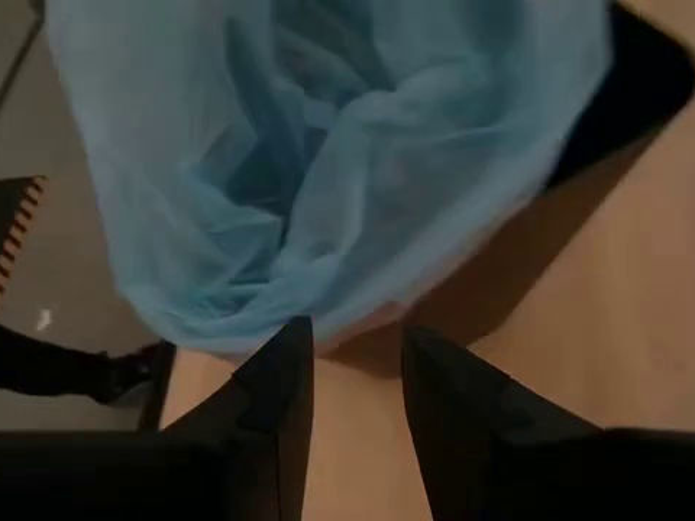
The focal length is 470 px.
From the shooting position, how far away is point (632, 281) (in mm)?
420

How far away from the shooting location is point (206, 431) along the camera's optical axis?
59mm

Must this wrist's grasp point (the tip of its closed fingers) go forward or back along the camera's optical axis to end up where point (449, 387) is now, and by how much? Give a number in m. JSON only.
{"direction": "back", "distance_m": 0.035}

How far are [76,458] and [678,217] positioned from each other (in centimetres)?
50.9

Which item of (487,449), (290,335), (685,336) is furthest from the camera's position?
(685,336)

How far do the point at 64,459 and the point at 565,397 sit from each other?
0.42 meters

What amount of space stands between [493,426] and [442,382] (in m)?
0.01

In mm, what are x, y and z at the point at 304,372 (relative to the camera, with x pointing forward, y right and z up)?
(84, -8, -20)

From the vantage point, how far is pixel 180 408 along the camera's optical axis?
0.44 metres

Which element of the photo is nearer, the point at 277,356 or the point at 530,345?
the point at 277,356

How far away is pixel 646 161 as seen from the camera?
0.47 metres

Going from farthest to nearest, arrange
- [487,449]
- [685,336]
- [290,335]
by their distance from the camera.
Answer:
[685,336] → [290,335] → [487,449]

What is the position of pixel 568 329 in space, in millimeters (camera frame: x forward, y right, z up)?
(416, 187, -59)

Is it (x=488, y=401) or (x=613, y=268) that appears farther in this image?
(x=613, y=268)

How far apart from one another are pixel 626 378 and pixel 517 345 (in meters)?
0.08

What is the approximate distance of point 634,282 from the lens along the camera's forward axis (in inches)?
16.48

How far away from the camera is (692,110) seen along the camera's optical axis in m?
0.48

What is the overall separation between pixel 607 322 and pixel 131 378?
1.30 metres

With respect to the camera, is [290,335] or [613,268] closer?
[290,335]

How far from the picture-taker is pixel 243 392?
0.230 ft

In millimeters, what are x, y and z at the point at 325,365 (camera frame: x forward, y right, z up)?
(436, -22, -98)

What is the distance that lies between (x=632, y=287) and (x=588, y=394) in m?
0.10

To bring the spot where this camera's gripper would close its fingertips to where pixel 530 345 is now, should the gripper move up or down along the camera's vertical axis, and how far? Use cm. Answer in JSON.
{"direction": "down", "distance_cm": 5.4}

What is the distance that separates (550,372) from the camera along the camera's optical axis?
0.40m

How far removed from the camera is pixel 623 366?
1.279ft

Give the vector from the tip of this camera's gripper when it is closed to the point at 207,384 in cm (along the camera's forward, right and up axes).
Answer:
(33.1, -13.6, -10.0)

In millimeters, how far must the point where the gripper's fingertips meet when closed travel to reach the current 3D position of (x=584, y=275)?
385
